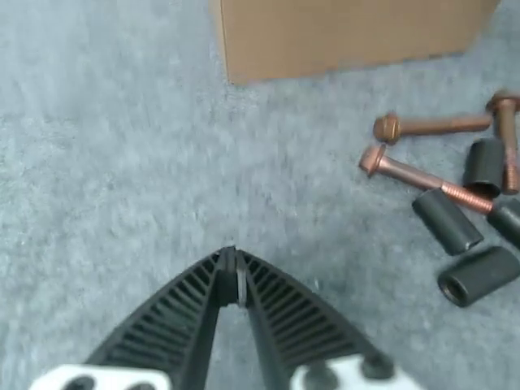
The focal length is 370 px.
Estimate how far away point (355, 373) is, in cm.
7.3
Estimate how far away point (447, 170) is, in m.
0.224
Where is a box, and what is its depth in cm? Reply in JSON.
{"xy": [270, 38], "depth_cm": 23.0}
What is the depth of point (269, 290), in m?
0.108
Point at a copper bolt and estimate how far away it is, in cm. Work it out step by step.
Pixel: (374, 162)
Endpoints: (362, 156), (470, 191)
Span in the image = √((470 - 362)² + (191 - 156)²) = 114 px
Physical span ≈ 6.2 cm
Depth = focal length × physical span / span in the image = 370 × 6.2 / 114 = 20.1 cm
